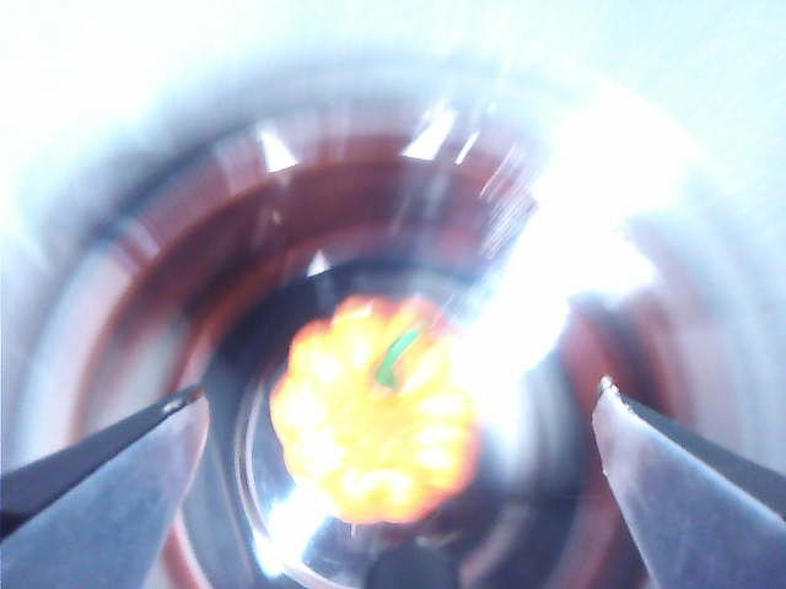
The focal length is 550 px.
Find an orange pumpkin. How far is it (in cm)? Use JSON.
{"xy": [372, 416], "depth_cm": 19.1}
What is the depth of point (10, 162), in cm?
34.7
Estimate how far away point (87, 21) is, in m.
0.38
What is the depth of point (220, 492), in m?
0.24
